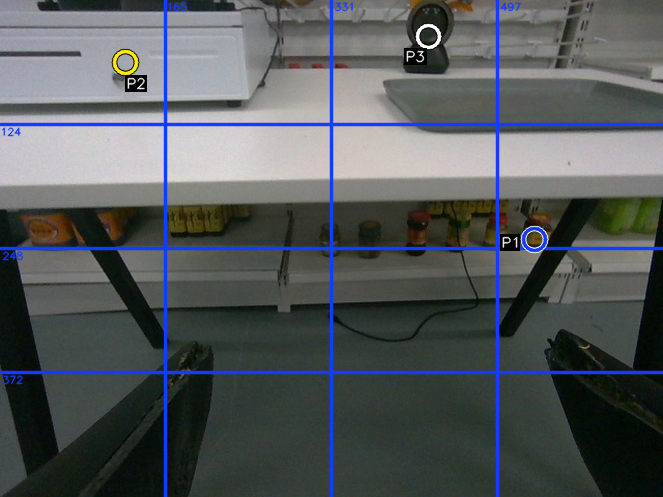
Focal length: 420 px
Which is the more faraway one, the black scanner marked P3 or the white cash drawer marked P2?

black scanner

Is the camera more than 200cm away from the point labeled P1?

No.

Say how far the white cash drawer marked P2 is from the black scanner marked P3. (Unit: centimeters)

61

